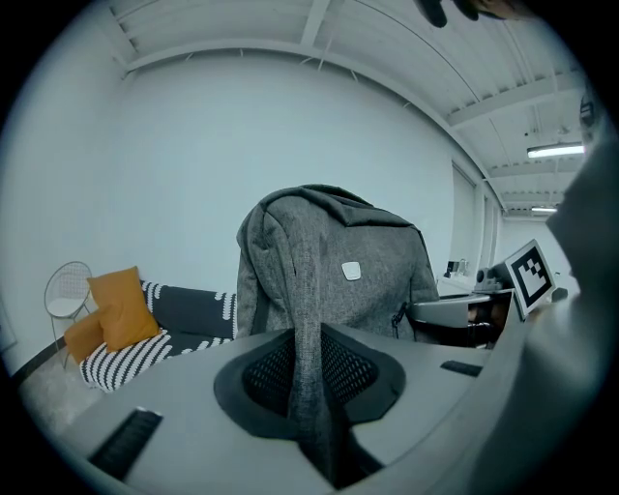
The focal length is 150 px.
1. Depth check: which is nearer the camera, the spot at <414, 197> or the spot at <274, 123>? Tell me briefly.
The spot at <274, 123> sits closer.
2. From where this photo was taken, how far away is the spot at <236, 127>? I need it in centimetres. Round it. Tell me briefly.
The camera is 79 cm from the spot at <236, 127>.
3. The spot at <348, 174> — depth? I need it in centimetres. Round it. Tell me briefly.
Close to 103 cm.
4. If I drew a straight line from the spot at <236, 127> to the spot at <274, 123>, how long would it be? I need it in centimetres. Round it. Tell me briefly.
I'd say 27 cm.
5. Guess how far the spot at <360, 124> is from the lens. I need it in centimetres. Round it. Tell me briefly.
Maybe 101 cm.
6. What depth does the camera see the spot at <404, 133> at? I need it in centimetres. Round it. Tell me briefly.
The spot at <404, 133> sits about 113 cm away.
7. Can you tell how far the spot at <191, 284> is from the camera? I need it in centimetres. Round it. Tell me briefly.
Roughly 83 cm from the viewpoint.
